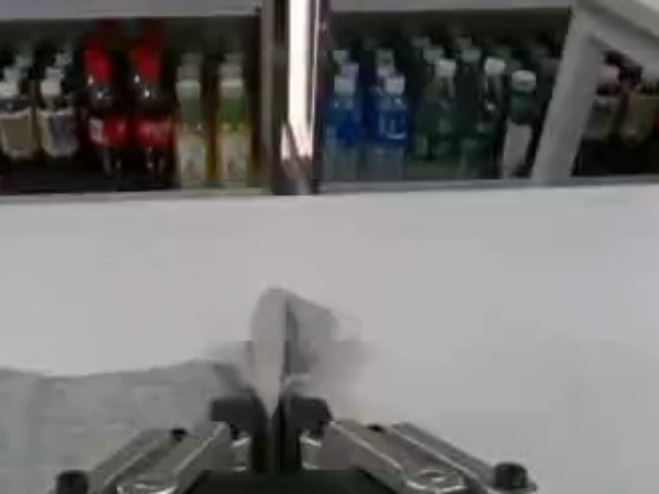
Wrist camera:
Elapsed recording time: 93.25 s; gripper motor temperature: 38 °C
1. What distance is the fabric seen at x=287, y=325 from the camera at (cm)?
approx. 25.5 cm
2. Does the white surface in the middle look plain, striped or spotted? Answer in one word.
Plain
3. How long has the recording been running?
93.25 s
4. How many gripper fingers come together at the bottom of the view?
Two fingers
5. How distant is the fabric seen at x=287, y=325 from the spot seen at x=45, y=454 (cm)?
approx. 9.8 cm
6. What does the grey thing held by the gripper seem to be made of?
It seems to be made of soft fabric.
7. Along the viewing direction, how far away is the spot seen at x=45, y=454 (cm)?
approx. 19.9 cm
